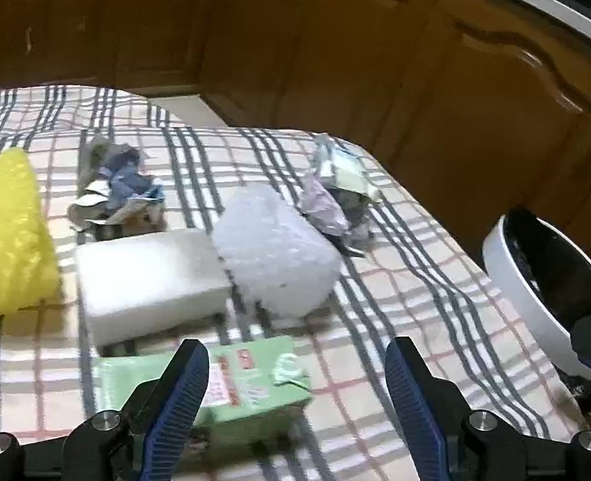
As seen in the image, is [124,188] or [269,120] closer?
[124,188]

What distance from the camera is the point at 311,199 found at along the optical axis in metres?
0.280

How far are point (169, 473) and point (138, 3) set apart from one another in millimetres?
1438

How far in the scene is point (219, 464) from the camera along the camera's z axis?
157 millimetres

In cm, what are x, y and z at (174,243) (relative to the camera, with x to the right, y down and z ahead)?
(-6.7, 0.2, 21.1)

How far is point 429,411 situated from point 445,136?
2.469 ft

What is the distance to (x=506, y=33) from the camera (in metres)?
0.566

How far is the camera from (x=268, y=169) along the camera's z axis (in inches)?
13.41

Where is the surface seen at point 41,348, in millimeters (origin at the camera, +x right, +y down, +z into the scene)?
(-132, 56, 169)

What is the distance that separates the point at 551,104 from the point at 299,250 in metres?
0.597

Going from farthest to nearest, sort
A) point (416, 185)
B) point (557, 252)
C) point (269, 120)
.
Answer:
1. point (269, 120)
2. point (416, 185)
3. point (557, 252)

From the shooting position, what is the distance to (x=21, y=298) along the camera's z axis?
0.520ft

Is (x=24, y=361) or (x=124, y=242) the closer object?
(x=24, y=361)

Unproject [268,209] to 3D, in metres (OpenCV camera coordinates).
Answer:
(-0.016, -0.019, 0.231)

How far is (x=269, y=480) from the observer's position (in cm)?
15.6

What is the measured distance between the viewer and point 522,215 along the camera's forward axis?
363mm

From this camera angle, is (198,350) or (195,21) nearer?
(198,350)

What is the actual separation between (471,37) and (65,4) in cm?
118.4

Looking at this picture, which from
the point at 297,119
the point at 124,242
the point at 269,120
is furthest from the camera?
the point at 269,120

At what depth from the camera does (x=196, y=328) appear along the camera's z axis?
0.210m

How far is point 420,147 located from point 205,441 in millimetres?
767

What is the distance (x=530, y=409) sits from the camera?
21.9 cm

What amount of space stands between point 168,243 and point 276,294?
66 mm
